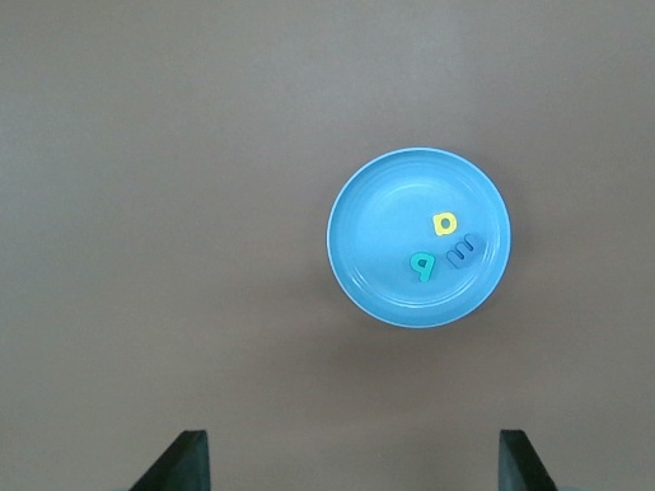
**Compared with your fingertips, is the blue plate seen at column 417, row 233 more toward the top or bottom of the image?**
Top

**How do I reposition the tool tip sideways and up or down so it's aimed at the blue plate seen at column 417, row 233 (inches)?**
Right by 1.7 inches and up by 2.1 inches

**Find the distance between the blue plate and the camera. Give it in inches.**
21.4 inches

